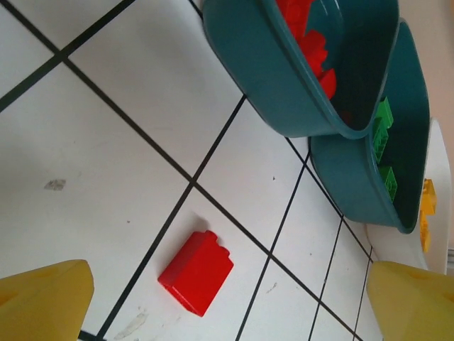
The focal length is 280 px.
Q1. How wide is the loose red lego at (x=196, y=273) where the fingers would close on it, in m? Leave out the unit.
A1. 0.035

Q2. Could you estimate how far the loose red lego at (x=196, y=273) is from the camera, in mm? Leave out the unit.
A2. 164

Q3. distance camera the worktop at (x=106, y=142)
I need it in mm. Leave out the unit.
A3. 148

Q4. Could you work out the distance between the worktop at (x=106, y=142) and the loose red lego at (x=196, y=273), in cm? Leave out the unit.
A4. 8.9

